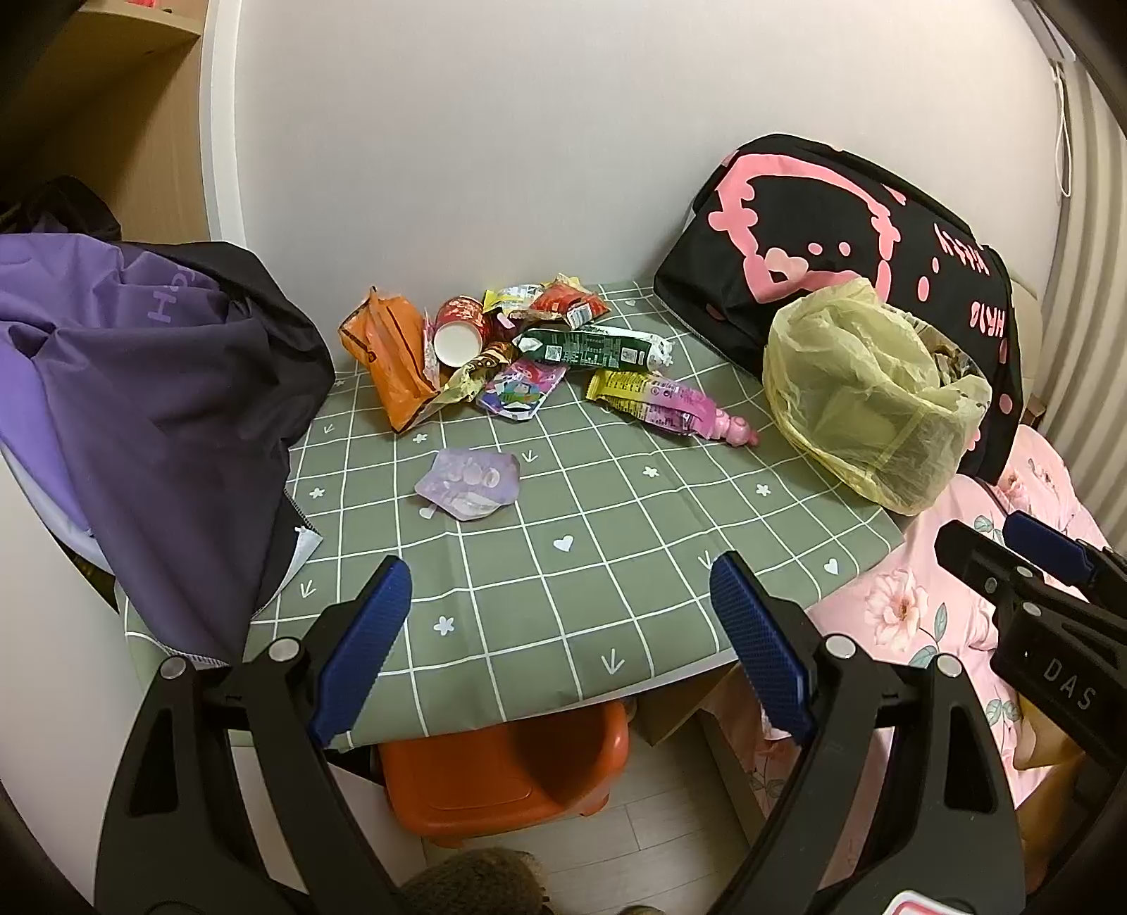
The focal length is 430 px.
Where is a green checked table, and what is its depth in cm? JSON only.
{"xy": [578, 585], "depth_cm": 27.9}
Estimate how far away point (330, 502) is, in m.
0.33
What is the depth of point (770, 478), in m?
0.37
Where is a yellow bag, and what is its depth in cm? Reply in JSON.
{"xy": [867, 402], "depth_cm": 28.7}
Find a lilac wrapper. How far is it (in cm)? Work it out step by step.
Pixel: (469, 483)
Edge pixels: (415, 484), (519, 484)
Size in the image = 519 - 415 = 104 px
Real size ≈ 8.4 cm
Distance = focal length · real size / size in the image = 430 · 8.4 / 104 = 34.7 cm
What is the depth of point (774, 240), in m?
0.44
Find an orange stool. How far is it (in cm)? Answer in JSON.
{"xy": [508, 768], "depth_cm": 56.8}
